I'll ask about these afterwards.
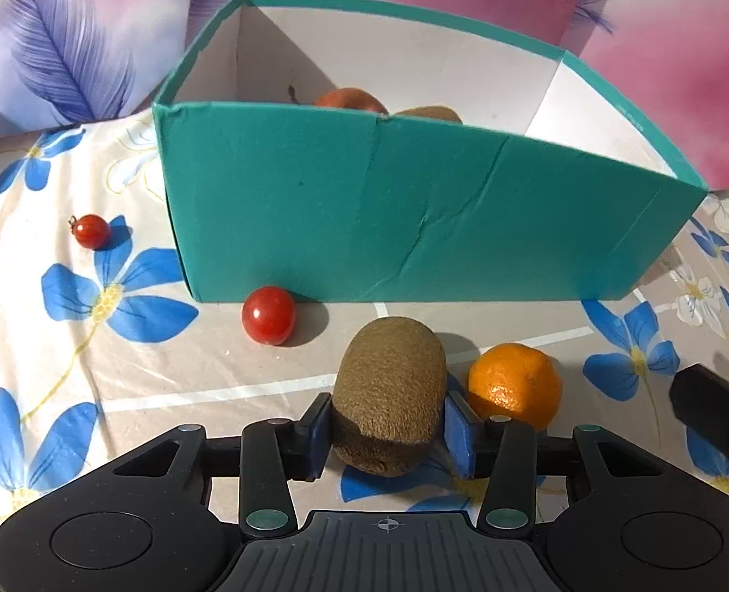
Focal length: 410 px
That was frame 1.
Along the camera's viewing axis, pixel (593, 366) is 21.4 centimetres out.
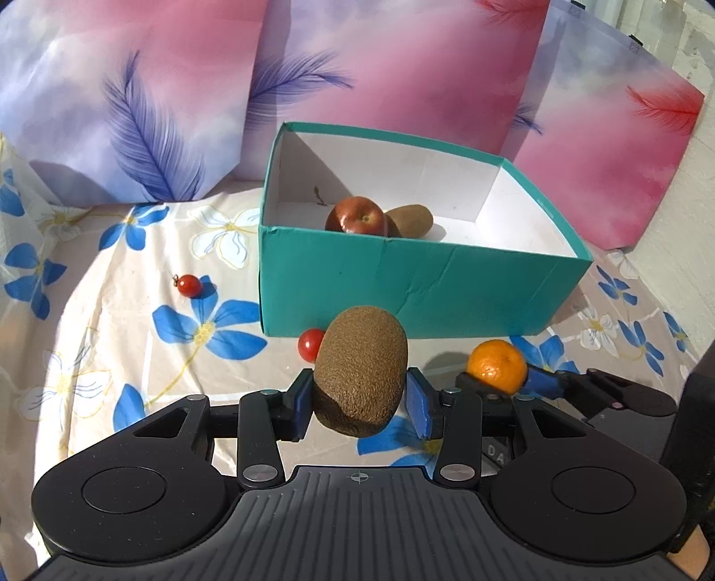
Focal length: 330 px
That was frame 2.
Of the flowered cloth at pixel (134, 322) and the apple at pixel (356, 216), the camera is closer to the flowered cloth.
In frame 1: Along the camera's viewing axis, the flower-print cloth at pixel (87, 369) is 16.2 centimetres out.
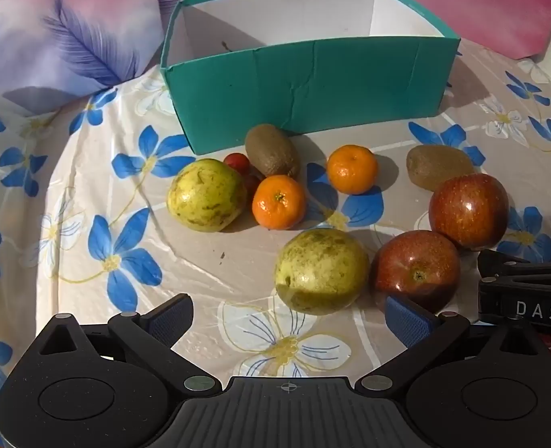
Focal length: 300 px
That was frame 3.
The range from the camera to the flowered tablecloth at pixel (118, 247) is 25.6 centimetres.
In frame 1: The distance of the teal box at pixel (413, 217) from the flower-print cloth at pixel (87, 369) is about 16.9 centimetres.
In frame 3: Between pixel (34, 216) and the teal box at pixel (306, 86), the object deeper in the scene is pixel (34, 216).
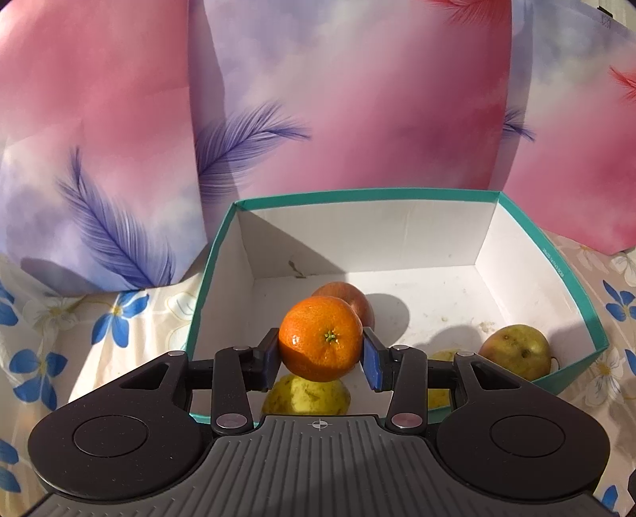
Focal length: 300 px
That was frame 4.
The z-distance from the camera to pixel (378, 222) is 29.8 centimetres.
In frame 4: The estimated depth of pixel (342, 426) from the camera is 6.2 centimetres.
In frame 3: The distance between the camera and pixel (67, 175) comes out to 31.0 centimetres.
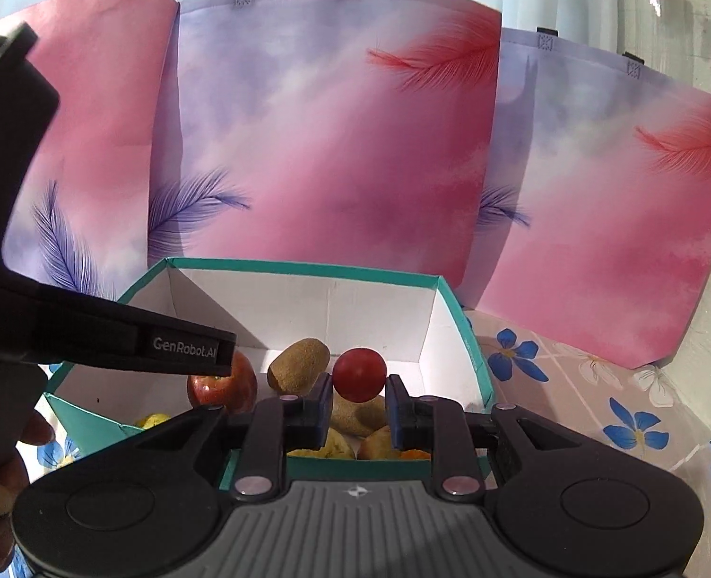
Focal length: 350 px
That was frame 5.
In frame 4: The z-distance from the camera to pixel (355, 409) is 22.7 centimetres.
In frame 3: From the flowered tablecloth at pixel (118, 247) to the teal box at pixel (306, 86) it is 22.5 centimetres.
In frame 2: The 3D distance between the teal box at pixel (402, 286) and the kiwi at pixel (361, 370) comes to 11.5 centimetres.
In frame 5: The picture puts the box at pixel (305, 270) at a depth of 33.3 centimetres.
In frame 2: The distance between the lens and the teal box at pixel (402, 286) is 23.5 centimetres.
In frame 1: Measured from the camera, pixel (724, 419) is 7.3 centimetres away.
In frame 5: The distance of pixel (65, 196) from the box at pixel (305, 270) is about 32.2 centimetres.
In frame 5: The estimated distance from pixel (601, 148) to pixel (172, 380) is 56.2 centimetres.
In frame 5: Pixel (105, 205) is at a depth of 33.0 centimetres.
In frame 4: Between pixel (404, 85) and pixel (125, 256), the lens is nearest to pixel (404, 85).
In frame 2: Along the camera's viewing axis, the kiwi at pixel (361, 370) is 13.0 centimetres out.
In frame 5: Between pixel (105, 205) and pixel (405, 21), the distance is 38.7 centimetres.
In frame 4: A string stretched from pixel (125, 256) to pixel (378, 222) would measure 29.8 centimetres.
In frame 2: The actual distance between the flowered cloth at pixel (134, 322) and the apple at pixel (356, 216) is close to 22.8 centimetres.
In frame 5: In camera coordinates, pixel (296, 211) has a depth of 36.8 centimetres.
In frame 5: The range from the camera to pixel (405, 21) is 28.0 centimetres.
